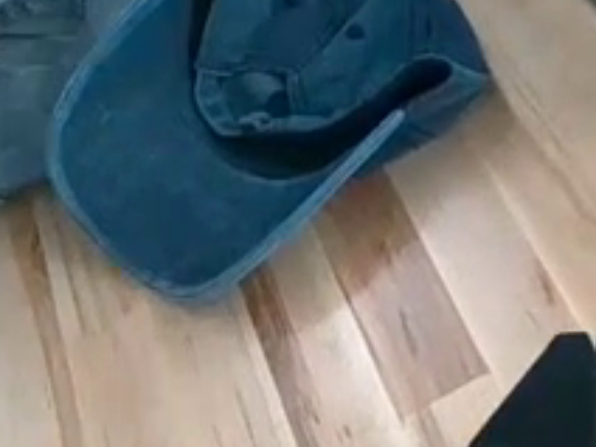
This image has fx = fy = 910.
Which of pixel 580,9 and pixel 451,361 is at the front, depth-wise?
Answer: pixel 451,361
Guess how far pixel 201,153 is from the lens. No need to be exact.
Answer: around 49 cm
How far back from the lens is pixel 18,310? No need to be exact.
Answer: around 50 cm
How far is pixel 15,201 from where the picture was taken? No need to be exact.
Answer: around 54 cm
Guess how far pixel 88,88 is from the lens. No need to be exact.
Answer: around 48 cm
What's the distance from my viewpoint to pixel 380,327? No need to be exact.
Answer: around 42 cm
